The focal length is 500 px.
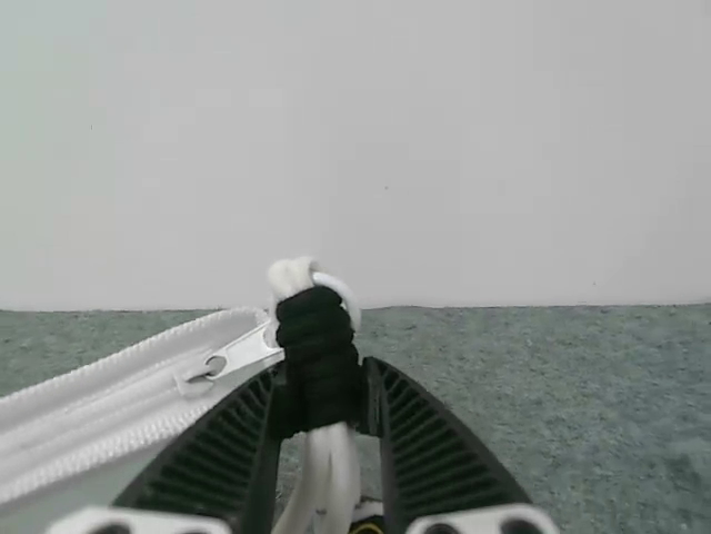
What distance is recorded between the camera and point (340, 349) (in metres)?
0.124

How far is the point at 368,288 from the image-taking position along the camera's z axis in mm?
503

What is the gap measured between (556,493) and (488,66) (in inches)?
12.17

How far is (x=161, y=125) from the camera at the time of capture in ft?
1.393

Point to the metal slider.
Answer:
(217, 365)

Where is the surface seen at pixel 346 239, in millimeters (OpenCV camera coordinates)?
(-18, -26, 477)

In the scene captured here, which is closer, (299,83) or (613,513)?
(613,513)

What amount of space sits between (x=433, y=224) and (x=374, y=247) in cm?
6.0

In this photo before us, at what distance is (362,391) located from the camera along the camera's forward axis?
125 mm

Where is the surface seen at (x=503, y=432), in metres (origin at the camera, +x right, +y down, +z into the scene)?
(0.097, 0.116, 0.353)

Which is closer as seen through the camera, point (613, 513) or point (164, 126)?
point (613, 513)

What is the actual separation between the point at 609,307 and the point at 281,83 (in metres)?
0.366

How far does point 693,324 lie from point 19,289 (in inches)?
25.11

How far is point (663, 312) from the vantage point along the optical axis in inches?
18.80

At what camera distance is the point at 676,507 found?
298 mm

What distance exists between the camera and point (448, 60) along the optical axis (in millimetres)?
394

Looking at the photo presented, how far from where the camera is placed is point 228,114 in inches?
16.53
